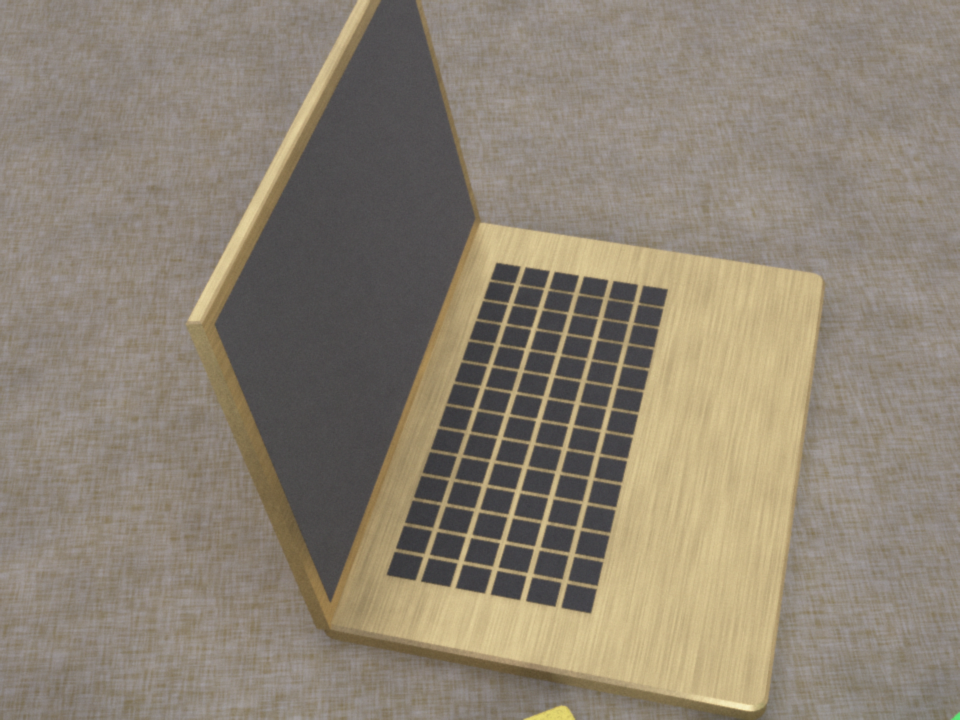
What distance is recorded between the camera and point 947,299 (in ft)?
3.616

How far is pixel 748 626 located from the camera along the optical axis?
2.948ft

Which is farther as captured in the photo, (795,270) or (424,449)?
(795,270)

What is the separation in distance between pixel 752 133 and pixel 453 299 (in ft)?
0.935

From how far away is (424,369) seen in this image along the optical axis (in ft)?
3.397

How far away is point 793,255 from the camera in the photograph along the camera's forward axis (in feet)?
3.718

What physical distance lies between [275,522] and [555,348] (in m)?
0.263

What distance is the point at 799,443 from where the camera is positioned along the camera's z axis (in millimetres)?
994

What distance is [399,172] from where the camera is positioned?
0.996 meters

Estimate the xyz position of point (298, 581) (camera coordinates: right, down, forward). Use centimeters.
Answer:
(-9.2, 11.2, 87.7)

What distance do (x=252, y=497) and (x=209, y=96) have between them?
39.7 centimetres

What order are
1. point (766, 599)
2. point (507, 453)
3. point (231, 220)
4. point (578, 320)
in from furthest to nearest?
point (231, 220) → point (578, 320) → point (507, 453) → point (766, 599)

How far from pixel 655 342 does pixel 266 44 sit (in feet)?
1.431

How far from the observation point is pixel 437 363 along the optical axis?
1041 millimetres

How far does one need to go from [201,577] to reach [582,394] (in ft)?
0.812

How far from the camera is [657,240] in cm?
114.4

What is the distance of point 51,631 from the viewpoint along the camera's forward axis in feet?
2.985

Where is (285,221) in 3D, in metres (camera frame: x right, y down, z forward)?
(-0.095, -0.068, 0.848)

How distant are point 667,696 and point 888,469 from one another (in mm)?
216

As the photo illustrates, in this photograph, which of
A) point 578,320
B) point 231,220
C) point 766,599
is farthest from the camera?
point 231,220

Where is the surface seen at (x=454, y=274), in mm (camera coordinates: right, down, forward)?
(-16, -54, 1088)

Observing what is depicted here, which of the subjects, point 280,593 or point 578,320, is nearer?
point 280,593

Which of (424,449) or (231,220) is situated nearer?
(424,449)
